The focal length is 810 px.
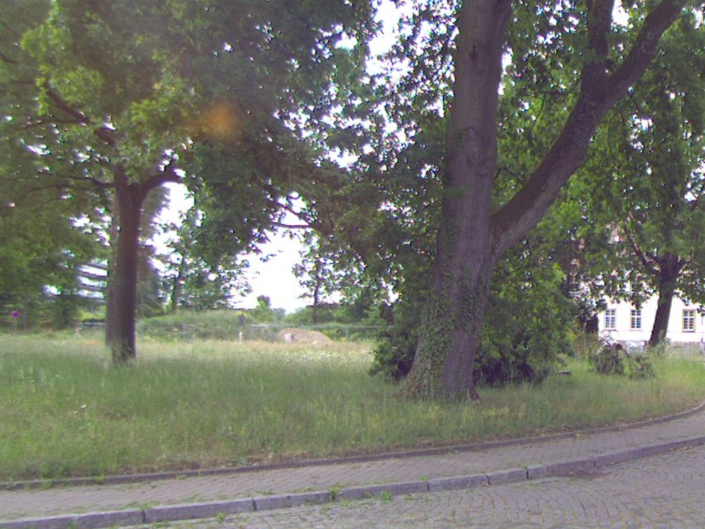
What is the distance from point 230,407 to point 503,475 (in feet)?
16.0

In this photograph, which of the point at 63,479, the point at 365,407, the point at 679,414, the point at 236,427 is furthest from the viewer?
the point at 679,414

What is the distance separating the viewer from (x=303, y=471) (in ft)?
29.5

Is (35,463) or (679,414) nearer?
(35,463)

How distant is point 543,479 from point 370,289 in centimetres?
901

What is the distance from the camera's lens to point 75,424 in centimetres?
1114

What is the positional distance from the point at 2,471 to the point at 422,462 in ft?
14.1

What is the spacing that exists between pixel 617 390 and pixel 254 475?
11.2 m

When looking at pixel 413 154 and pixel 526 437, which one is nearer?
pixel 526 437

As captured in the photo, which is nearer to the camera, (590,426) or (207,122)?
(207,122)

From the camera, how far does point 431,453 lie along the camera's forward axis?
33.3 feet

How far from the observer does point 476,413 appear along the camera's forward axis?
39.3 feet

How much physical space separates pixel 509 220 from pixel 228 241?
7213mm

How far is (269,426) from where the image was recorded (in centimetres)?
1054

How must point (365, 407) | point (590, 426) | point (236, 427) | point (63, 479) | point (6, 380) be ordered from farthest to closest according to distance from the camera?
point (6, 380), point (590, 426), point (365, 407), point (236, 427), point (63, 479)

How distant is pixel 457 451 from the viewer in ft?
33.7

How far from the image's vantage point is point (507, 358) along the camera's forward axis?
69.2ft

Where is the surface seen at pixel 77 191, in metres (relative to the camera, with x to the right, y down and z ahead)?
(-8.50, -2.15, 28.16)

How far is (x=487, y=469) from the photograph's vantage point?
9240mm

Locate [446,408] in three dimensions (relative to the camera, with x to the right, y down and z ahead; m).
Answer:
(1.45, 2.12, 12.38)

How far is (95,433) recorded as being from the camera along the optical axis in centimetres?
999

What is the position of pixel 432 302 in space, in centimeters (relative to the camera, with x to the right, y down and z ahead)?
(146, 66, 1466)

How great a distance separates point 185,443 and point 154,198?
44579 millimetres
